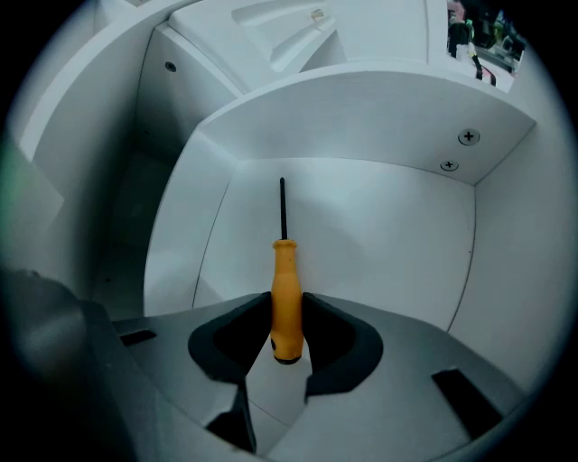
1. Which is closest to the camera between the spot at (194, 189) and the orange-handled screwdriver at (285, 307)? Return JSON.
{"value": "orange-handled screwdriver at (285, 307)"}
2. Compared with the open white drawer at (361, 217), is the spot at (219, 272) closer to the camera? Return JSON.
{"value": false}
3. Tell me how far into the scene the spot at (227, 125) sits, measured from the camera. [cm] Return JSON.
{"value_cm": 11.6}
